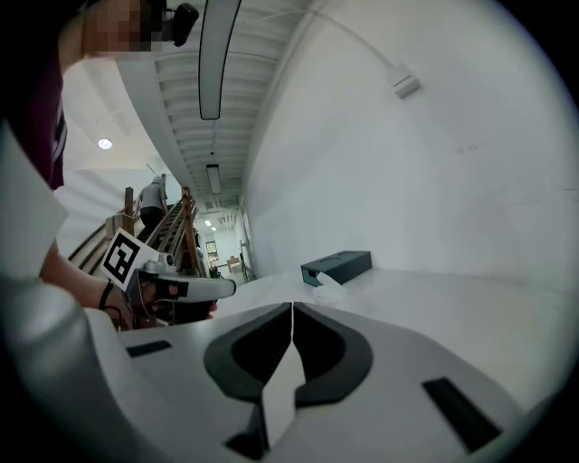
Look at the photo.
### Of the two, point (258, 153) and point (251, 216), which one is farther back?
point (251, 216)

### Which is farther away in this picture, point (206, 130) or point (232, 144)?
point (232, 144)

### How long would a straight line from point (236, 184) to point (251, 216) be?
1.42 m

